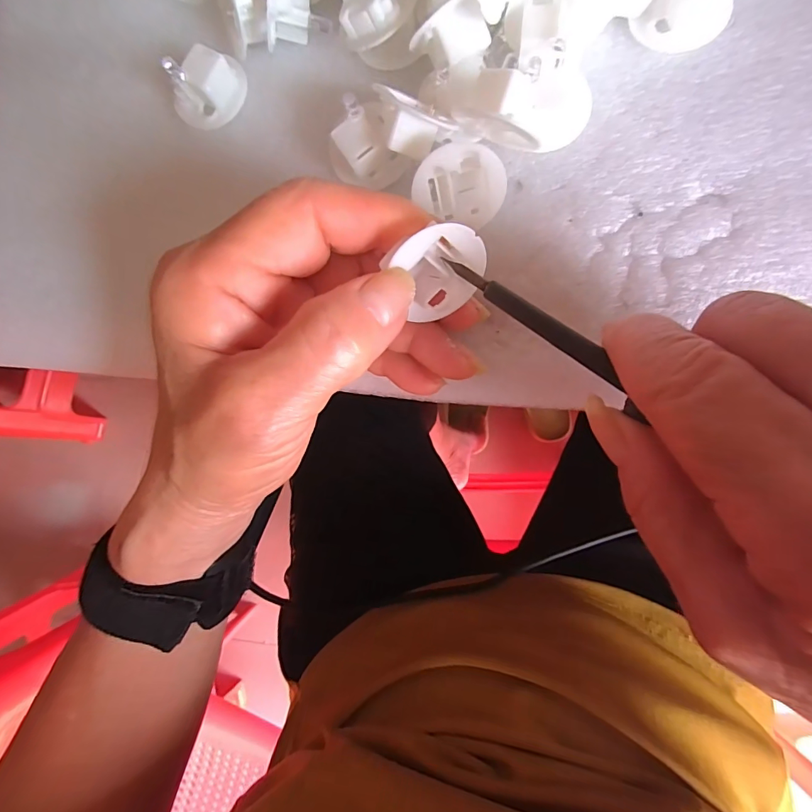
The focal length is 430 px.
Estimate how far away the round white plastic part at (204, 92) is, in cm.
17.7
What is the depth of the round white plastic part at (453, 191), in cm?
15.5
